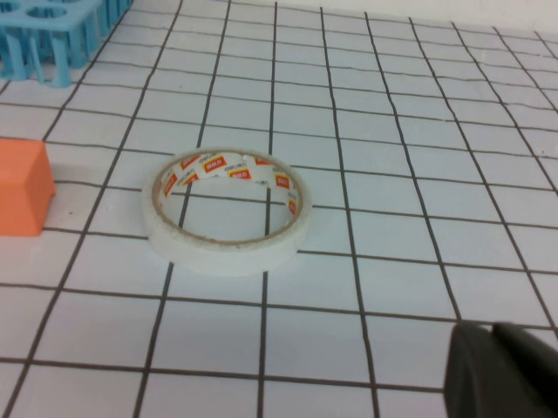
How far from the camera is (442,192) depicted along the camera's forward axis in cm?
35.8

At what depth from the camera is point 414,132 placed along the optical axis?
0.414m

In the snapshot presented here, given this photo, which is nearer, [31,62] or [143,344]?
[143,344]

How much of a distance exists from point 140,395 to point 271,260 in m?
0.095

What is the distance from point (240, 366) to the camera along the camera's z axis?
0.777 feet

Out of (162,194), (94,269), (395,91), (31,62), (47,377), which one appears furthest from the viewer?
(395,91)

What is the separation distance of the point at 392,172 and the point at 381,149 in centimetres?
2.9

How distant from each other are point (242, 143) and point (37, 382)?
0.210 m

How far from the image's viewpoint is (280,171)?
12.81 inches

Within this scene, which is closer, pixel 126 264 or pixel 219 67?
pixel 126 264

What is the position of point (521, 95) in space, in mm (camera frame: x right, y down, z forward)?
(229, -110, 488)

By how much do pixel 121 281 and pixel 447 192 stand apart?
22.1cm

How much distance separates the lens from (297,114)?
41.3 cm

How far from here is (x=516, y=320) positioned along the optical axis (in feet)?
0.915

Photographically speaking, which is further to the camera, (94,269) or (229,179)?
(229,179)

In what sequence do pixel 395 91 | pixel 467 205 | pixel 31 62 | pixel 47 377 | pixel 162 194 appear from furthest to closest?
pixel 395 91 > pixel 31 62 > pixel 467 205 > pixel 162 194 > pixel 47 377

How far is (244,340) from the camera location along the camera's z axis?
0.247 metres

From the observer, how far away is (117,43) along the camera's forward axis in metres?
0.465

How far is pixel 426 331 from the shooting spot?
0.871ft

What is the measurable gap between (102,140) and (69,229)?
89mm

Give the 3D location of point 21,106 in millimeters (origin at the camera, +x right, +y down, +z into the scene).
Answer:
(-176, -76, 374)

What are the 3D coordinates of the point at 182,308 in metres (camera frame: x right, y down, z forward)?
(-0.043, 0.046, 0.256)

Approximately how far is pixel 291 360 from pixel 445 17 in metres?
0.513
